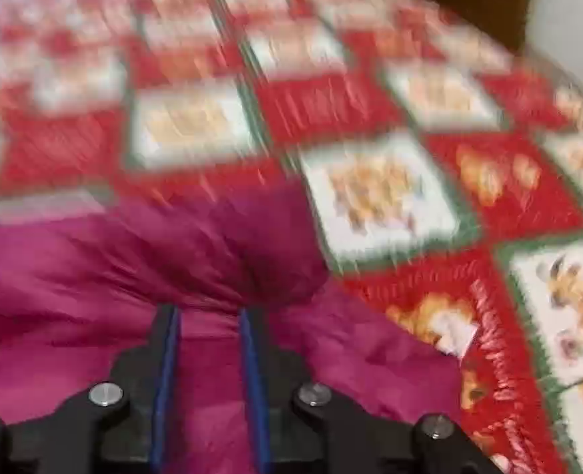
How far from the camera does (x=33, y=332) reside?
0.342 feet

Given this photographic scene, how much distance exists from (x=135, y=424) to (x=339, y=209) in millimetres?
160

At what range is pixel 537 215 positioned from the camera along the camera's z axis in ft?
0.699

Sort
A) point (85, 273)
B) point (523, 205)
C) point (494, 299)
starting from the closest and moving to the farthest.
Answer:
point (85, 273), point (494, 299), point (523, 205)

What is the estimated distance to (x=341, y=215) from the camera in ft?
0.684

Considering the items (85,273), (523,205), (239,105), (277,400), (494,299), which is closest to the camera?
(277,400)

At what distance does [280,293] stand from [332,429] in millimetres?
55

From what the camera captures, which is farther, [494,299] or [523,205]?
[523,205]

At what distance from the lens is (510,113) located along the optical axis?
0.933ft

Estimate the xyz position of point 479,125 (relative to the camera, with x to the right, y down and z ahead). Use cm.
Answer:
(14.1, -7.7, 27.0)

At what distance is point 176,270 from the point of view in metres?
0.115

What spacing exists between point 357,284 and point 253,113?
0.149 metres

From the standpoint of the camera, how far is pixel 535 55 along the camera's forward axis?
1.638 m

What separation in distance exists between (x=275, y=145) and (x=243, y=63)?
0.119 metres

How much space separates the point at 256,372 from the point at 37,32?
56.4 cm

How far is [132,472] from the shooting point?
0.061 metres

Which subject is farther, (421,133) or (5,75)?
(5,75)

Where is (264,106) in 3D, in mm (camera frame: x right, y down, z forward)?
(-17, -91, 277)

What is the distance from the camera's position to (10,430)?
0.061m

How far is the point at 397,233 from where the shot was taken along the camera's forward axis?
0.202 m

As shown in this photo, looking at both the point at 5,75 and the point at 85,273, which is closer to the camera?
the point at 85,273

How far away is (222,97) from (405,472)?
271 mm

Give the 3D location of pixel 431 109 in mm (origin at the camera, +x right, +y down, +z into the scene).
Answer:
(106, -90, 280)
